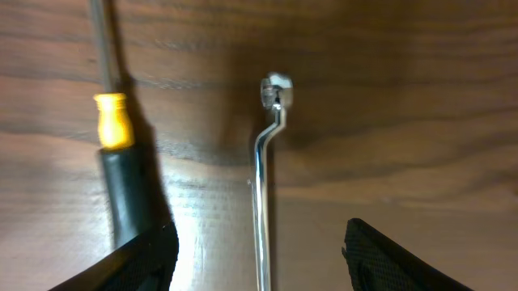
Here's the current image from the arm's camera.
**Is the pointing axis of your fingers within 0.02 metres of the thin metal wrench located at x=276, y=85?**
No

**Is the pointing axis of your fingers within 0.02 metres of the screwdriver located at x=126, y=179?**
No

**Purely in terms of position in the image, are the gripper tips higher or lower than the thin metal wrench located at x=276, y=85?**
Lower

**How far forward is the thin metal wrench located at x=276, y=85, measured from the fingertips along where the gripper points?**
5.3 centimetres

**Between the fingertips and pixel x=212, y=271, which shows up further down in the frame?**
Pixel x=212, y=271

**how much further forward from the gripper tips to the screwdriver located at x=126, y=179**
2.6 centimetres

